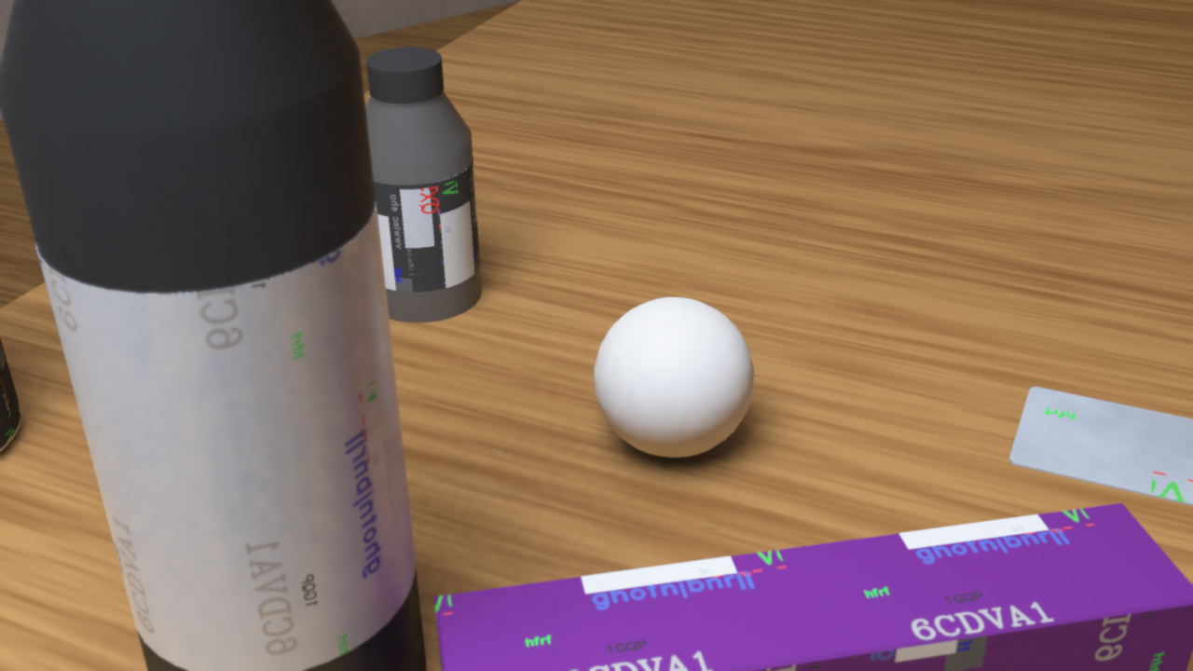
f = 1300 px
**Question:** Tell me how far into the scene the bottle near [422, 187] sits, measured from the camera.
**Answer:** 0.524 m

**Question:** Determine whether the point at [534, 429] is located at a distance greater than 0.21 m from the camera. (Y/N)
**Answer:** Y

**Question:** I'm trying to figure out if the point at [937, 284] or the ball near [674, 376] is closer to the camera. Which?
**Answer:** the ball near [674, 376]

